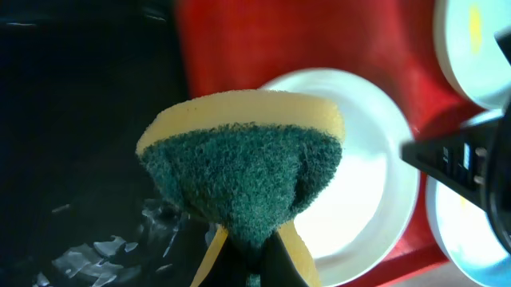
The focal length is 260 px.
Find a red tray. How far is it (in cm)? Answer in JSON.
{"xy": [252, 40], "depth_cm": 21.5}
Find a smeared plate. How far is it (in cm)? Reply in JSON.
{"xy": [352, 223], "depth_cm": 25.4}
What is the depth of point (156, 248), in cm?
20.8
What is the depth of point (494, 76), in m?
0.283
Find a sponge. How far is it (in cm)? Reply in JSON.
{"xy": [240, 151], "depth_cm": 6.1}
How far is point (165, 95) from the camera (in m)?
0.200
